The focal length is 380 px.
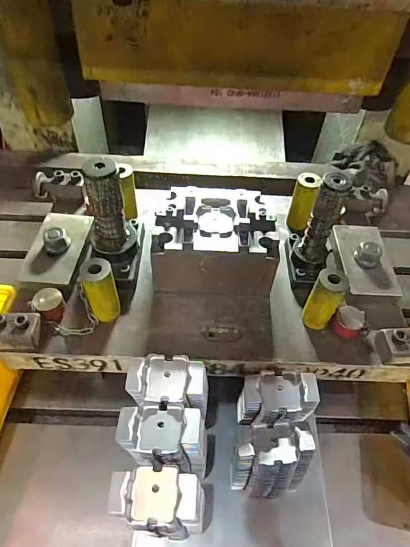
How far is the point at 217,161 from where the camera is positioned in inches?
48.05

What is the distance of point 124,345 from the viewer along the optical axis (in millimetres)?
522

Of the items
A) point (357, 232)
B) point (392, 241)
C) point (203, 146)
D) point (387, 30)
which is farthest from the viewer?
point (203, 146)

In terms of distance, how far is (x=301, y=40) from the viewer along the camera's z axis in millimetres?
290

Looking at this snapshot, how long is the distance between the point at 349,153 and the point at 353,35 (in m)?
0.69

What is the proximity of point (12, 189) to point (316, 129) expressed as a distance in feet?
2.99

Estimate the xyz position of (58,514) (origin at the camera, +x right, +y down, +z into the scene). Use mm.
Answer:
(-199, 327, 503)

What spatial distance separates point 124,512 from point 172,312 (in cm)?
26.8

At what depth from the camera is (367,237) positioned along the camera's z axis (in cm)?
65.9

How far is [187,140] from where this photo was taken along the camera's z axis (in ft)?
4.05

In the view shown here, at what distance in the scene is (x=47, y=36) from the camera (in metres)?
0.28

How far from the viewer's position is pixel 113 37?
0.928 ft

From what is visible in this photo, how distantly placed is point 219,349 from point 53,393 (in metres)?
0.29

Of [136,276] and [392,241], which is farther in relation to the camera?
[392,241]

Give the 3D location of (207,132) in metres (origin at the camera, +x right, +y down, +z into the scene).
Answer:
(0.007, -0.459, 1.250)

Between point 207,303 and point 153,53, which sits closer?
point 153,53

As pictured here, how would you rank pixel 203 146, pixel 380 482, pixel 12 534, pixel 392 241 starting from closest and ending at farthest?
pixel 12 534 < pixel 380 482 < pixel 392 241 < pixel 203 146

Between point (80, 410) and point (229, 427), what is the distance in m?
0.24

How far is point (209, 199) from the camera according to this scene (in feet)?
1.92

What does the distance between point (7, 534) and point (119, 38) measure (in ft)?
1.90

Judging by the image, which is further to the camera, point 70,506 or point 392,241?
point 392,241

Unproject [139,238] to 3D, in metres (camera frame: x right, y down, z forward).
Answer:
(-0.110, -0.059, 0.640)

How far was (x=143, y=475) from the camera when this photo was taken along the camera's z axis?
0.40 metres
